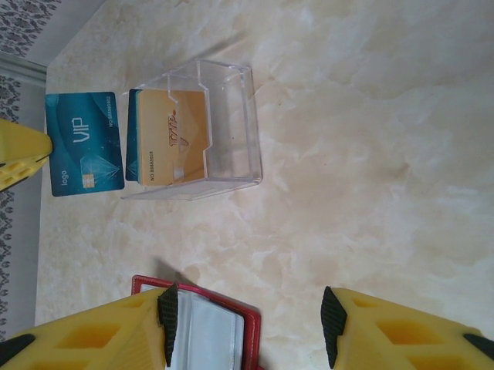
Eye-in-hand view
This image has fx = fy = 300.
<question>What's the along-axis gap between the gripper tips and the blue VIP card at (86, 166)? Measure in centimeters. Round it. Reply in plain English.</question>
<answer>Only counting the approach direction, the blue VIP card at (86, 166) is forward of the fingertip plane by 15 cm.</answer>
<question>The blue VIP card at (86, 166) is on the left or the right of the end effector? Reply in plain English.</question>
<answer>Relative to the end effector, the blue VIP card at (86, 166) falls on the left.</answer>
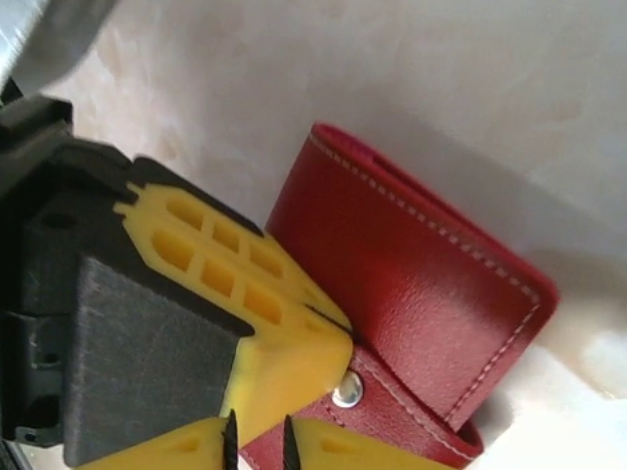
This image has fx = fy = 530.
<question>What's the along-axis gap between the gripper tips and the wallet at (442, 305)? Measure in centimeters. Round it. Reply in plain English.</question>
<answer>Only counting the approach direction, the wallet at (442, 305) is forward of the fingertip plane by 3 cm.</answer>
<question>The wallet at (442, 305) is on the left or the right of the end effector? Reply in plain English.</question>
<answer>Relative to the end effector, the wallet at (442, 305) falls on the right.</answer>
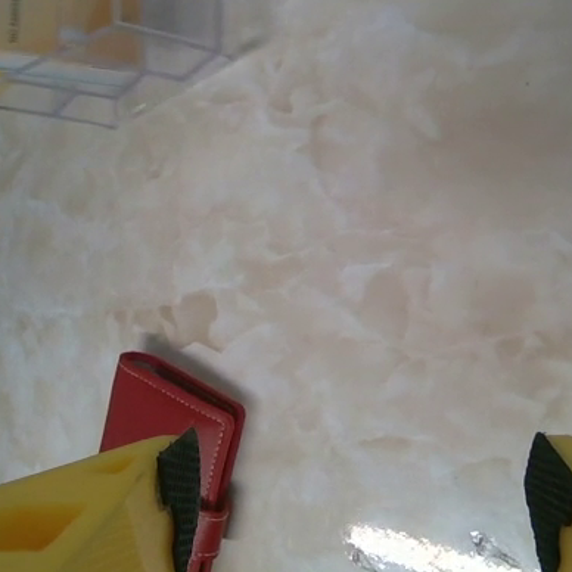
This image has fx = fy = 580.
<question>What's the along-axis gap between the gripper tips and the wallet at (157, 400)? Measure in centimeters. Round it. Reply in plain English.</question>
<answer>Only counting the approach direction, the wallet at (157, 400) is forward of the fingertip plane by 13 cm.</answer>
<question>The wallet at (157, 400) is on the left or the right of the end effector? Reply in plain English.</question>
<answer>Relative to the end effector, the wallet at (157, 400) falls on the left.</answer>
